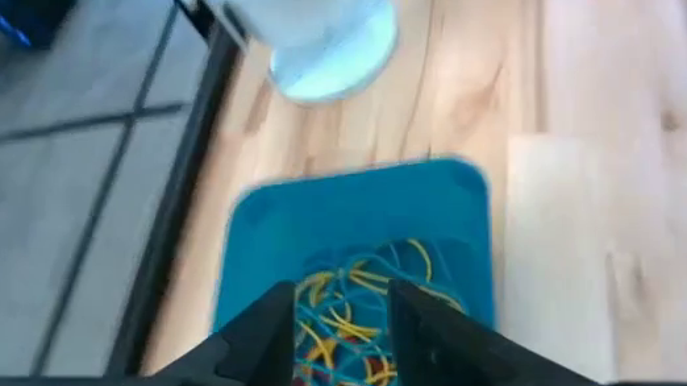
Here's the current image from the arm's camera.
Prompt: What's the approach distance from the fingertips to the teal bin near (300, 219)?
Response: 131 mm.

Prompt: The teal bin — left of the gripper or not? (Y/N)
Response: Y.

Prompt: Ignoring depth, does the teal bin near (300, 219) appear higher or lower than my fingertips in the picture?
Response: Higher.

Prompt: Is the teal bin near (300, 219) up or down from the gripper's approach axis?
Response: Down.

